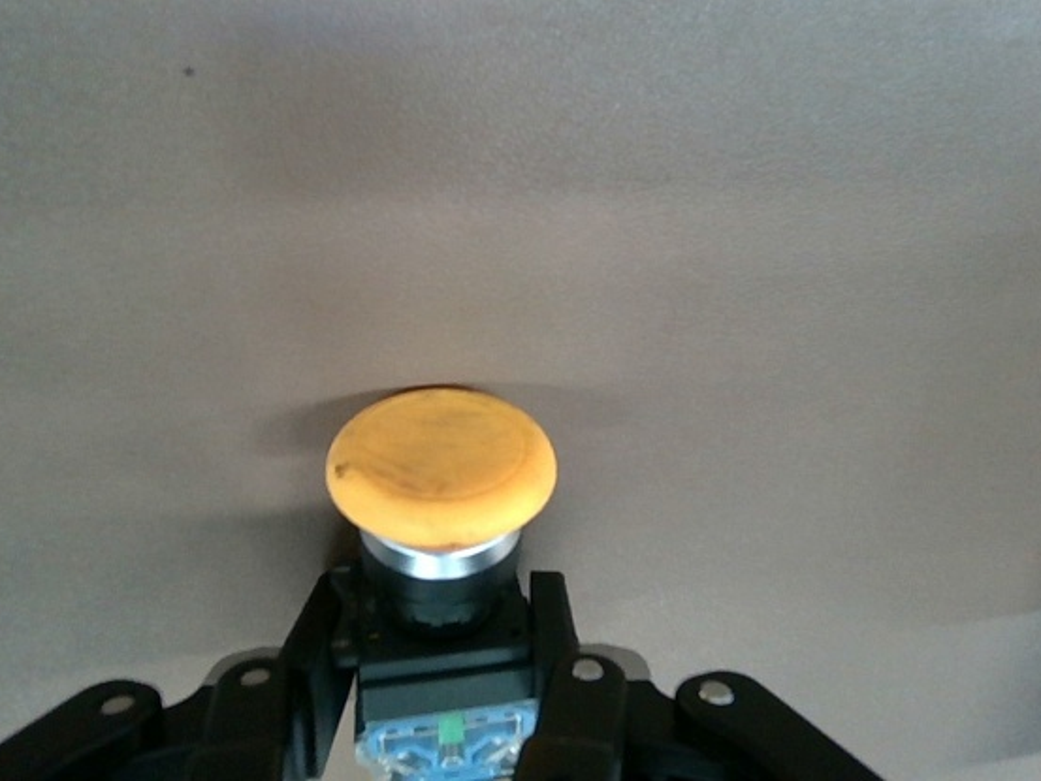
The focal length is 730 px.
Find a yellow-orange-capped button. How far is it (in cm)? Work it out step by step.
Location: (437, 469)
Endpoints: (326, 469), (556, 469)
Size in pixels = 556 - 326 = 230 px
True size ≈ 4.0 cm
Distance from the camera = focal length × true size / size in pixels = 730 × 4.0 / 230 = 12.7 cm
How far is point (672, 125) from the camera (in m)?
0.127
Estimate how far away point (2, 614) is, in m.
0.143
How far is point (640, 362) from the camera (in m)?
0.147
